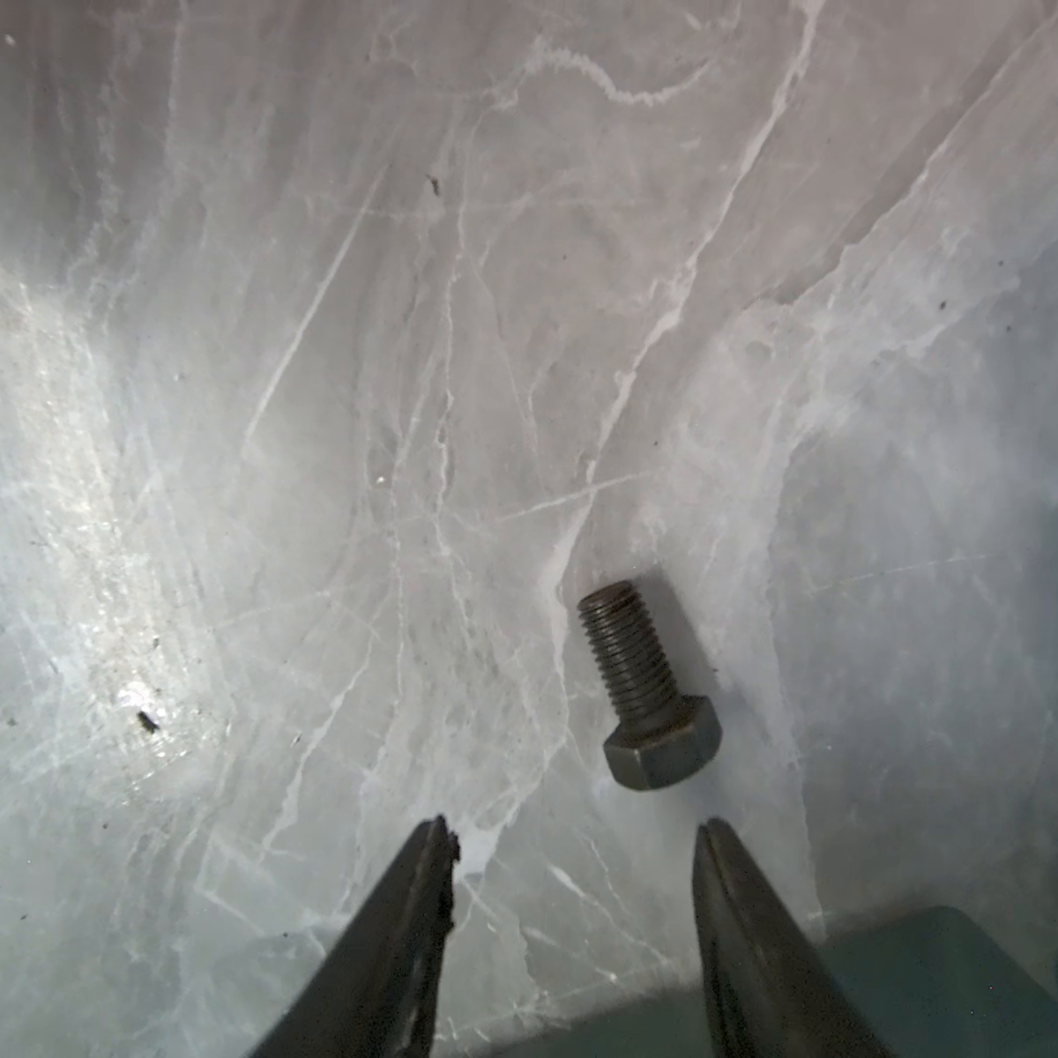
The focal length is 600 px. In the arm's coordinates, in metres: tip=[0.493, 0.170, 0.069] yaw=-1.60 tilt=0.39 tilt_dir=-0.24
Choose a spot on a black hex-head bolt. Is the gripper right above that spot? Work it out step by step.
Black hex-head bolt: at (646, 697)
Where the gripper would land: (547, 711)
Offset right in the image ≈ 0.021 m
Offset up in the image ≈ 0.010 m
Image right, in the arm's axes = (cos(yaw), sin(yaw)) = (cos(-1.60), sin(-1.60)) = (-0.029, -1.000)
Image up, in the arm's axes = (-sin(yaw), cos(yaw)) = (1.000, -0.029)
Move = offset right * image right + offset up * image up = 0.021 * (-0.029, -1.000) + 0.010 * (1.000, -0.029) = (0.009, -0.021) m
Target = tip + move = (0.493, 0.170) + (0.009, -0.021) = (0.502, 0.149) m
Length of the move = sqrt(0.009^2 + (-0.021)^2) = 0.023 m
Lined up (within 0.02 m)? 0.023 >= 0.02, so no
